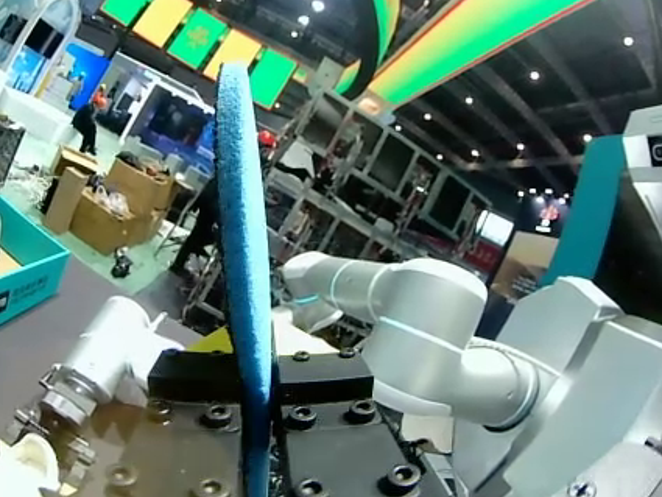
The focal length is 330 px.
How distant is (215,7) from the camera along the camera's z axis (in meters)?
5.59

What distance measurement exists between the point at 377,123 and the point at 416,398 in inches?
87.77

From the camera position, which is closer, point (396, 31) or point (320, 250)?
point (320, 250)

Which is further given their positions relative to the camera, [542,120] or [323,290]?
[542,120]

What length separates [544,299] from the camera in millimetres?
478

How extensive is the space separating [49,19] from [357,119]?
18.233 feet

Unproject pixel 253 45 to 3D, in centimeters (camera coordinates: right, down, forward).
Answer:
(-156.6, -433.9, 599.6)

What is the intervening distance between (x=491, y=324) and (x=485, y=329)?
199 mm

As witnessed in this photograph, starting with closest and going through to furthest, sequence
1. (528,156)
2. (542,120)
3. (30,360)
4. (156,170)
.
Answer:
(30,360) → (156,170) → (542,120) → (528,156)

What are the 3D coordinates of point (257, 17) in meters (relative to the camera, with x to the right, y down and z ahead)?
(-1.489, -5.161, 5.982)

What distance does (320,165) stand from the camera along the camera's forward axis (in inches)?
94.90

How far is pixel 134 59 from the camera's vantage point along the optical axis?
5.23m

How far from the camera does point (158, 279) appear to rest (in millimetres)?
2792

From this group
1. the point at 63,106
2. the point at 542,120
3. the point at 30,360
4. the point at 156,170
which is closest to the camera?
the point at 30,360

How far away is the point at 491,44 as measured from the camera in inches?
147.41

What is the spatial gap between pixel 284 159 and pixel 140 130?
4.71 meters

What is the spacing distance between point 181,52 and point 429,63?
198.55 inches

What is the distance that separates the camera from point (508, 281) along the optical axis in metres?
6.50

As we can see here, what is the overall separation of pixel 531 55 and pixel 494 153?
3261 mm

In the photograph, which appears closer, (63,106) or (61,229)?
(61,229)

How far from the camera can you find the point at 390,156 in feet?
7.80

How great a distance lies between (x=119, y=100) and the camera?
5295 millimetres

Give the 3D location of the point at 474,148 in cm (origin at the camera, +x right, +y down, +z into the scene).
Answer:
(356.1, -225.3, 723.7)
